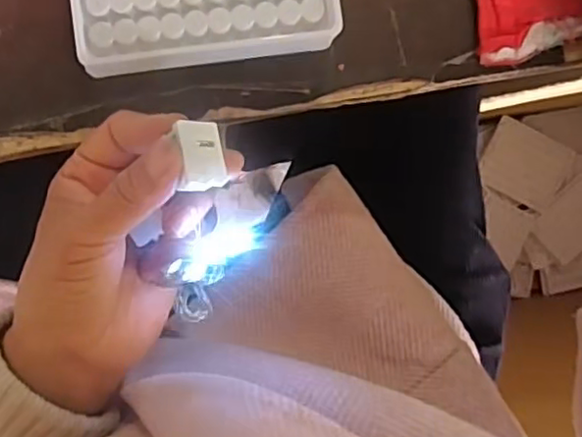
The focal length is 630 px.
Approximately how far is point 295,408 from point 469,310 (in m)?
0.28

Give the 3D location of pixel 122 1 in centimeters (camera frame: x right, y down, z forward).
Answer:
(-8.3, -10.7, 29.1)

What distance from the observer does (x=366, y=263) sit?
0.42 metres

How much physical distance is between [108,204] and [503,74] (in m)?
0.23

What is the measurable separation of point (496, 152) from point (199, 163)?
869 mm

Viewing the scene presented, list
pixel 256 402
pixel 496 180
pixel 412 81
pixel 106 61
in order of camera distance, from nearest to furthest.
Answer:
pixel 256 402, pixel 106 61, pixel 412 81, pixel 496 180

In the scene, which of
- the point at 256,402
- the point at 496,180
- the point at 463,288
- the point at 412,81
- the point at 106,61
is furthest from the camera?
the point at 496,180

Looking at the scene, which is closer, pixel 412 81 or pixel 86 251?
pixel 86 251

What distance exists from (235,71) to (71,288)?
0.485ft

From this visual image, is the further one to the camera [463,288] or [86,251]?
[463,288]

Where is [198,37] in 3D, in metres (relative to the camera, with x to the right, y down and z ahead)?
(-0.046, -0.090, 0.300)

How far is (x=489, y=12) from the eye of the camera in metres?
0.35

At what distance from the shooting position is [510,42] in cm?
34.8

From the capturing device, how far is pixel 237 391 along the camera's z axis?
0.818 ft

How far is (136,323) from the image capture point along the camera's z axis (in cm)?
27.2

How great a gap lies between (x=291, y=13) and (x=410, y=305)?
20.4cm

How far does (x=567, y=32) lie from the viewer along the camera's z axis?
1.161ft

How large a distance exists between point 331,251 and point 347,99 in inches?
4.21

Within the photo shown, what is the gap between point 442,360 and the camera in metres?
0.41

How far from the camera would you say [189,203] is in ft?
0.88

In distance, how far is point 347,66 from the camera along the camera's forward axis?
1.119ft

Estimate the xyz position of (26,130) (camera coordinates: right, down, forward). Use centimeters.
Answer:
(-14.2, -4.7, 31.5)

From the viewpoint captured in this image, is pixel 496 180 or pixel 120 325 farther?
pixel 496 180
